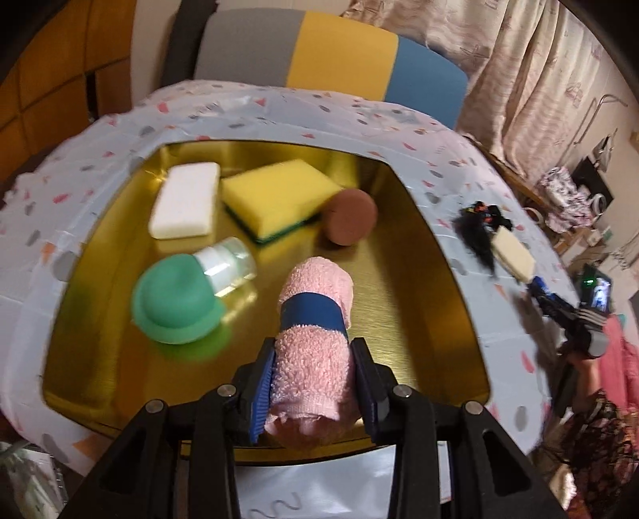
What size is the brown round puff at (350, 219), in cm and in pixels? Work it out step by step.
Physical size ≈ 4.7 cm
Endpoints: (331, 198), (366, 236)
Apparent size = √((366 − 331)² + (236 − 198)²) = 52 px
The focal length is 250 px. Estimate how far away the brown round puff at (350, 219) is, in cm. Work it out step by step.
Depth = focal length × physical size ÷ apparent size = 250 × 4.7 ÷ 52 = 22.6 cm
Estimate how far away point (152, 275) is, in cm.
14.2
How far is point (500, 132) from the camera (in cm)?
79.2
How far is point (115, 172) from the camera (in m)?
0.219
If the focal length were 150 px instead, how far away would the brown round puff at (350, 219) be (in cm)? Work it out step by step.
Depth = focal length × physical size ÷ apparent size = 150 × 4.7 ÷ 52 = 13.6 cm
